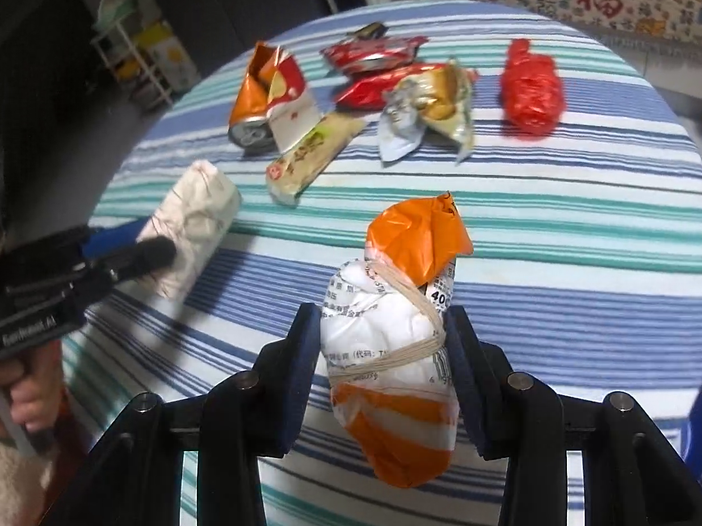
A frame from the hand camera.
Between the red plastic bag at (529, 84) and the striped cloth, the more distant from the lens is the red plastic bag.
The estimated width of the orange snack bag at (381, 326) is 0.037m.
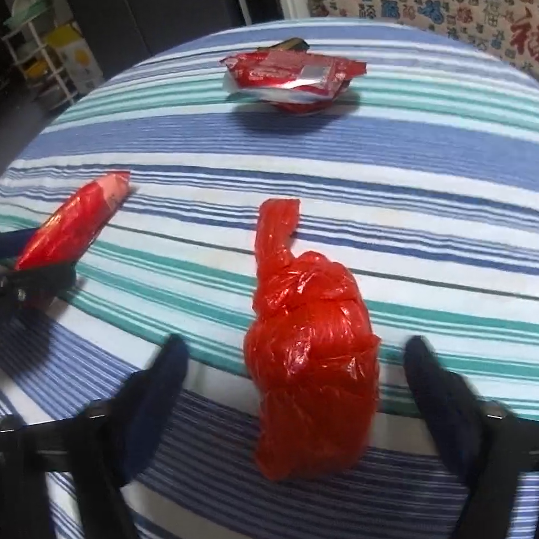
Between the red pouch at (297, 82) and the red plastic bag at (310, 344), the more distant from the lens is the red pouch.
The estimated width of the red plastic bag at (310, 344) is 0.047m.
